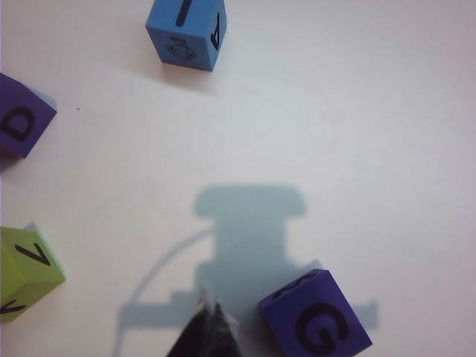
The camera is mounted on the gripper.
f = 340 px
Question: In the wrist-mounted camera's picture, how far above or below the tool's aim does the blue block at pixel (186, 29) appear in cm?
Answer: 4.1 cm up

Question: i need the depth for the blue block at pixel (186, 29)
Answer in cm.
Answer: 26.8 cm

Question: The blue block at pixel (186, 29) on the left side of the tool? (Y/N)
Answer: Y

Question: Would the purple block at pixel (25, 115) remain out ahead of the end effector after it moves 48 cm forward? (Y/N)
Answer: N

Question: Please report the left/right offset of the purple block at pixel (25, 115) from the gripper. Answer in cm.
Answer: 17.3 cm to the left

